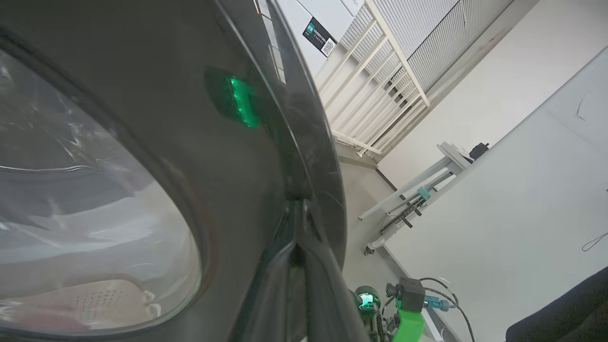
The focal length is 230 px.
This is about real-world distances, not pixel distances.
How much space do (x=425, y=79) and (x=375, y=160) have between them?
38.74 inches

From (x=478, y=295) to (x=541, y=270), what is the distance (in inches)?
11.90

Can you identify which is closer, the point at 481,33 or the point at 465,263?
the point at 465,263

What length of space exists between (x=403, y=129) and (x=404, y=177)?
0.53 m

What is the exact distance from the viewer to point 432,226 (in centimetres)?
128.9

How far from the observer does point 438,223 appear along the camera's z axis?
4.176 feet

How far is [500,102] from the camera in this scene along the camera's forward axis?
1.92 meters

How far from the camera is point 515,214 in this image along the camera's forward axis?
3.538ft

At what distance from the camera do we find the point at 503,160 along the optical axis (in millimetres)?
1112

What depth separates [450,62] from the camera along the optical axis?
215.2 centimetres

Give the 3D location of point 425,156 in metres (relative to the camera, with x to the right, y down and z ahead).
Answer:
(1.234, -0.267, 2.323)

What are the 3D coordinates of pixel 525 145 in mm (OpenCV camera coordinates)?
(1060, -179, 1059)

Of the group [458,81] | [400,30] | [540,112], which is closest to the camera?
[540,112]

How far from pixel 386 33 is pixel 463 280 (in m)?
1.59

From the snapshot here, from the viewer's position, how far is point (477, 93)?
204.5cm

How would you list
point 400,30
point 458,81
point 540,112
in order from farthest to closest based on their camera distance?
point 458,81
point 400,30
point 540,112

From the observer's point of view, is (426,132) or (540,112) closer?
(540,112)

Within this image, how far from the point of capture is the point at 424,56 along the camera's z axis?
1.92 m

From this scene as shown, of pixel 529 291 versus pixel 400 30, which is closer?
pixel 529 291

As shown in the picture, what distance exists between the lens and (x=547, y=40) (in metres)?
1.71

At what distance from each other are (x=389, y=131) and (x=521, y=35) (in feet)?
4.42

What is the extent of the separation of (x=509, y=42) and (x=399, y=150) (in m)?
1.30

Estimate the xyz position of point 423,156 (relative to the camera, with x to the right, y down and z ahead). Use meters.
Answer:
(1.216, -0.263, 2.336)
